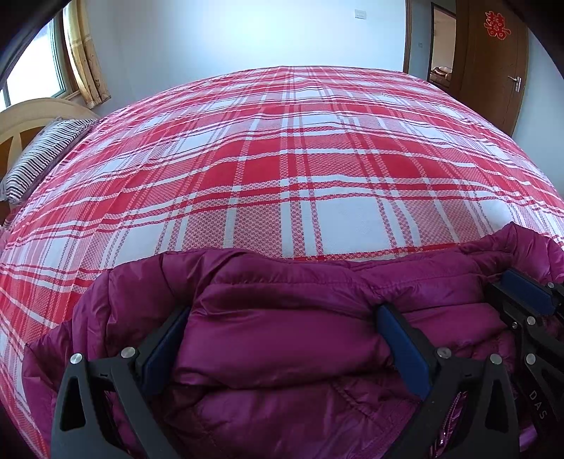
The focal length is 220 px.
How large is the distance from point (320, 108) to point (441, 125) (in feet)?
0.681

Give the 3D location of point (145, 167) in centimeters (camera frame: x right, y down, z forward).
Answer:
(-17.0, -9.3, 21.7)

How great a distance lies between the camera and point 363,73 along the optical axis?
53.7cm

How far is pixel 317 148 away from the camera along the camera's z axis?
0.607ft

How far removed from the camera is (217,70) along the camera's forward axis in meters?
1.275

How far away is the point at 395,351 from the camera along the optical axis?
7.7 centimetres

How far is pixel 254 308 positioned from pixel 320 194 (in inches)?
3.66

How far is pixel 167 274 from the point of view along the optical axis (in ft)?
0.318

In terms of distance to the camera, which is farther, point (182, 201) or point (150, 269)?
point (182, 201)

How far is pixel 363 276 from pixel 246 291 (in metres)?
0.054

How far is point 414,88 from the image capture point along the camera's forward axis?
1.366 feet

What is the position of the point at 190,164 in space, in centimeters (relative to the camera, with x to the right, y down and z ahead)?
(-9.6, -8.1, 19.8)

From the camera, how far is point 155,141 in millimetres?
265

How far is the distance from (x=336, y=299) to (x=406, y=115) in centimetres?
32.9

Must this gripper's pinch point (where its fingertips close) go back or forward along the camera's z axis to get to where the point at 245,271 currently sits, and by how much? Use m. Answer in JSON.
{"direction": "back", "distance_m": 0.040}

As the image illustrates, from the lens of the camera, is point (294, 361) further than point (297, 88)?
No

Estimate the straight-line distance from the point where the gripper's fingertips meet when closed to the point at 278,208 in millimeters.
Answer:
59

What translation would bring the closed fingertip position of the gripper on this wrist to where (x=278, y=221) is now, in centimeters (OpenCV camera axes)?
(-0.3, -4.9, 0.5)

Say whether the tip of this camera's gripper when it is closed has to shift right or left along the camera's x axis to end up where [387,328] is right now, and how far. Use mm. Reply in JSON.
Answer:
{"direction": "right", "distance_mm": 47}

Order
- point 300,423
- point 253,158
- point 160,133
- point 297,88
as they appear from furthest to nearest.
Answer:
1. point 297,88
2. point 160,133
3. point 253,158
4. point 300,423

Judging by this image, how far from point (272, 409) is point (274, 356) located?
0.077 ft

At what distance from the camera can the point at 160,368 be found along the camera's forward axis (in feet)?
0.212

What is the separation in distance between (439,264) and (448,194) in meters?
0.089

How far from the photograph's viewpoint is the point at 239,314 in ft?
0.271

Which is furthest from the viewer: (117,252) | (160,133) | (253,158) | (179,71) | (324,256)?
(179,71)

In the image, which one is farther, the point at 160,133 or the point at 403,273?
the point at 160,133

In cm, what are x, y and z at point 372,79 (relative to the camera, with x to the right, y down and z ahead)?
(25.3, -47.0, 45.4)
